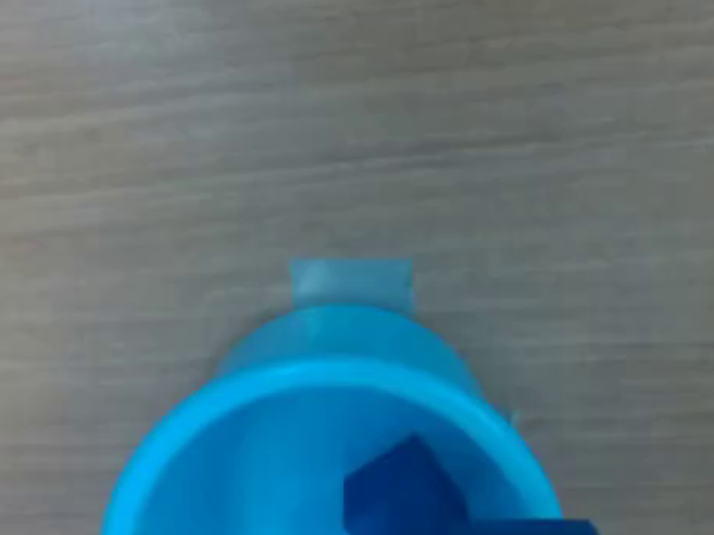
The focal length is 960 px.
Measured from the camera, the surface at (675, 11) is 25 cm away.
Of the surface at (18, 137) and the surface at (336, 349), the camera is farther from the surface at (18, 137).
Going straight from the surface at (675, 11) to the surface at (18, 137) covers 17 cm.
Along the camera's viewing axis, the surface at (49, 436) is 28 cm out.
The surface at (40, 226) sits 26 cm from the camera.
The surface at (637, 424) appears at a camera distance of 27 cm.
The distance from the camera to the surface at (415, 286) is 26 cm.
